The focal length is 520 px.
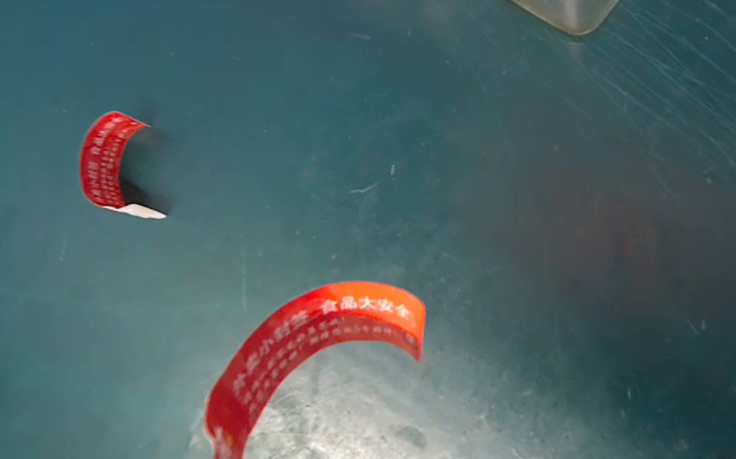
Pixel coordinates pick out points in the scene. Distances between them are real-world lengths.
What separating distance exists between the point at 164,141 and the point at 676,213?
24.4 cm

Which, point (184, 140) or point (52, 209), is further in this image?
point (52, 209)

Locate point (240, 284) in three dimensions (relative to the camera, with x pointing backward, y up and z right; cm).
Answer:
(-25.0, -2.2, -5.5)

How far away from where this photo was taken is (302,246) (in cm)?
24.0

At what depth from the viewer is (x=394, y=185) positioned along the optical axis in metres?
0.227

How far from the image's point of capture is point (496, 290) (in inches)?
7.91

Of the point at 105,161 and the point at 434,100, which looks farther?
the point at 105,161

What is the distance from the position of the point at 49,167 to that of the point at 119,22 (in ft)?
0.273

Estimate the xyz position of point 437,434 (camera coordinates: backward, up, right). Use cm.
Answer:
(-20.2, -7.4, 2.9)

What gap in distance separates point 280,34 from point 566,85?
0.144 meters

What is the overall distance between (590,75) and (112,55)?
0.256 m

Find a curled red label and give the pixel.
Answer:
[276, 370]

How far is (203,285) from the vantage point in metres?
0.258

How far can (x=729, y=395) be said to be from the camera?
162mm

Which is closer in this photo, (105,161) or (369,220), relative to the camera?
(369,220)

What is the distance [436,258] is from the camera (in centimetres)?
21.4

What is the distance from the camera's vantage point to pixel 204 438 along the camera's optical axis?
0.802ft

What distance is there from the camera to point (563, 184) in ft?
0.644
